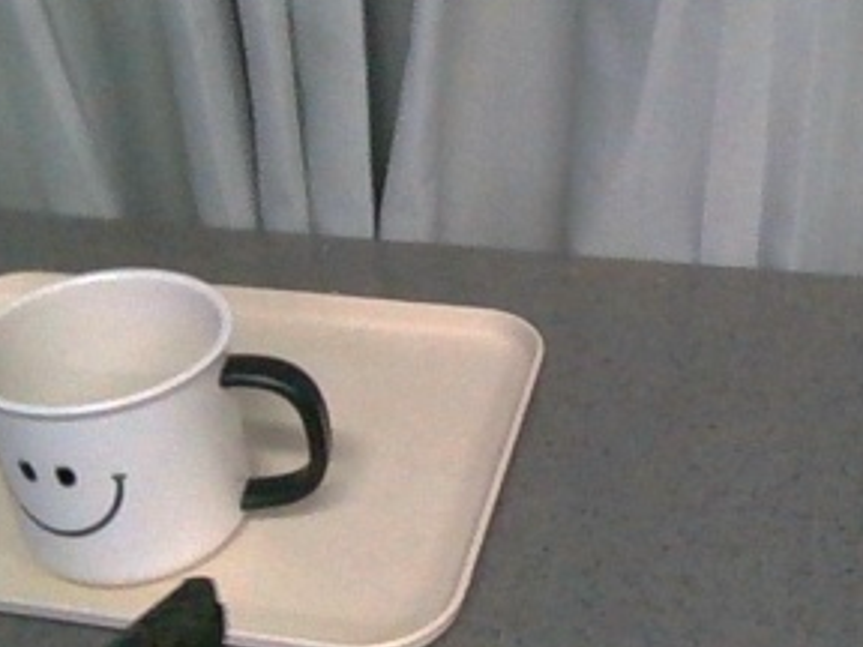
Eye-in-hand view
- the mug located at [100, 375] est. width: 10.4 cm.
